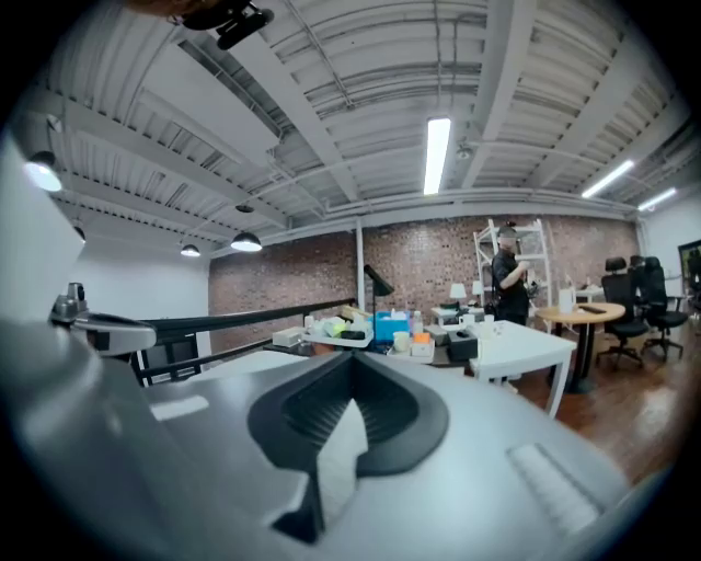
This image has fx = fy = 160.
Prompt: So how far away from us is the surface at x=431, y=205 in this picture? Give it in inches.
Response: 111.1 inches.

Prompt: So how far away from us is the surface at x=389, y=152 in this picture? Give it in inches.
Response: 61.9 inches.

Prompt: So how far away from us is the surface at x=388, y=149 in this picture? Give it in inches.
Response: 76.0 inches.

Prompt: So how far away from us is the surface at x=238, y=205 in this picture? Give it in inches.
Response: 85.5 inches.

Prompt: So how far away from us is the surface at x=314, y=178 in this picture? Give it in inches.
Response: 97.3 inches.

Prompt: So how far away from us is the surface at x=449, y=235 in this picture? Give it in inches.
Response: 105.7 inches.

